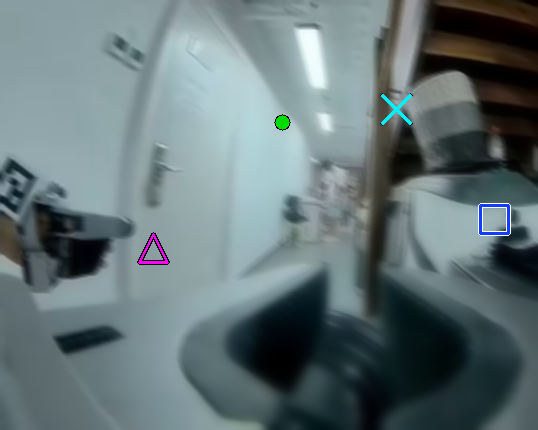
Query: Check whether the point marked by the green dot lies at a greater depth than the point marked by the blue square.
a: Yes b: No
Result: a
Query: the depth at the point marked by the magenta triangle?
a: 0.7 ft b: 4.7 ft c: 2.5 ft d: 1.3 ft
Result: b
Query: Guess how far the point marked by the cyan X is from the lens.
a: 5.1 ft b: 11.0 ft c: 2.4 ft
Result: a
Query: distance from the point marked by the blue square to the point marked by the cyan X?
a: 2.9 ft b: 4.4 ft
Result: b
